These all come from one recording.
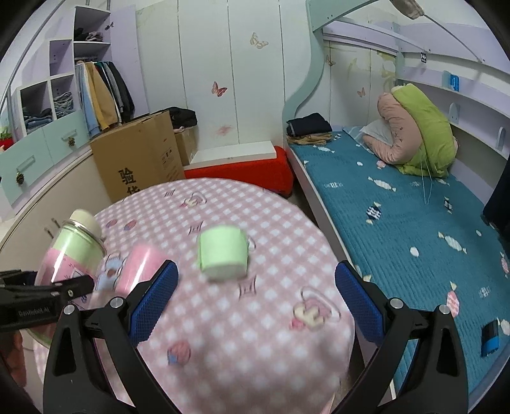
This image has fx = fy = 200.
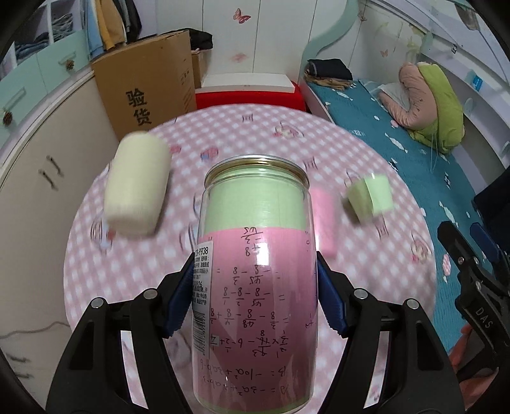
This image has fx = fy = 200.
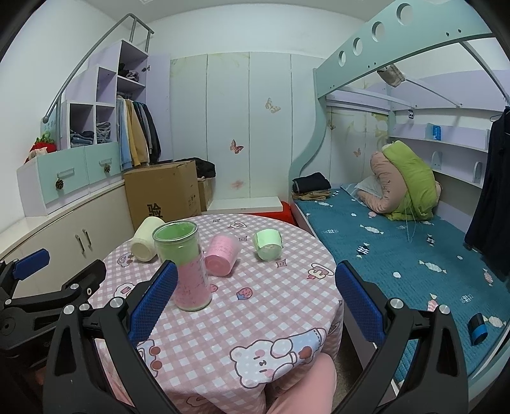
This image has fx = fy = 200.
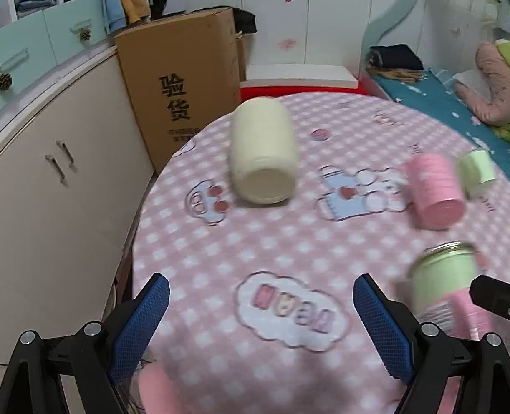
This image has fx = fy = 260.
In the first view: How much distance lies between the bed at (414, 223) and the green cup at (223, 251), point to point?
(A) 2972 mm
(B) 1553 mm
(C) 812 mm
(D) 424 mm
C

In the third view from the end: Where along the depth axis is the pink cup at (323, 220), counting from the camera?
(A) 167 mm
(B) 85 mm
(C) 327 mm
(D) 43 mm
A

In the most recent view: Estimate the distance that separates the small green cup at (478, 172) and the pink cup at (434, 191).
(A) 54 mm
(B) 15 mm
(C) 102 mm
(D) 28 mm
C

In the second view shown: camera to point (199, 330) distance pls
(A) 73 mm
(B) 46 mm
A

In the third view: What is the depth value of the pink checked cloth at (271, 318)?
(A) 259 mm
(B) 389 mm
A

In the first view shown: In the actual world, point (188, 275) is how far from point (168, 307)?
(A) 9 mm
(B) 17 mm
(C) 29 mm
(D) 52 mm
D

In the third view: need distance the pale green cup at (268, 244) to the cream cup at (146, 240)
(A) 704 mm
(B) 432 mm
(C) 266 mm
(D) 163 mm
C

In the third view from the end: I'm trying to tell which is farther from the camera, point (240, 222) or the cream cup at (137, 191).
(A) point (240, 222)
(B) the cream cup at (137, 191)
B

